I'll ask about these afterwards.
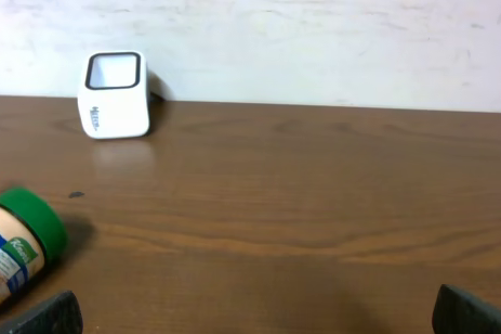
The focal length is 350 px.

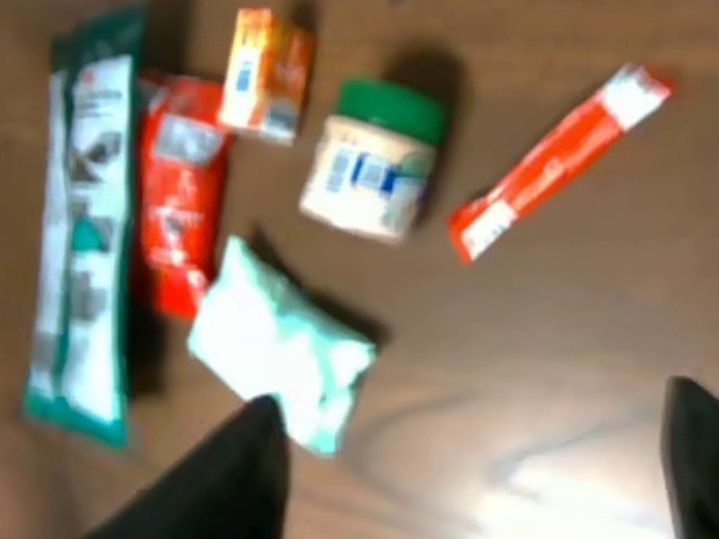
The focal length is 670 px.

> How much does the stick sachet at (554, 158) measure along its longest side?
15.2cm
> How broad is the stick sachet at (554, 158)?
2.9cm
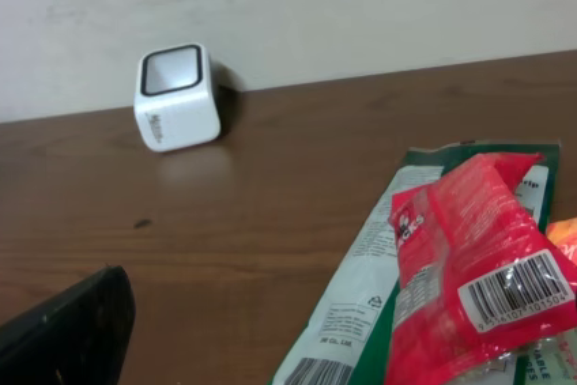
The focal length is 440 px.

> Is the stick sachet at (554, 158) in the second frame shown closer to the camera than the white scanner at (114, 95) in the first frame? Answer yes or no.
Yes
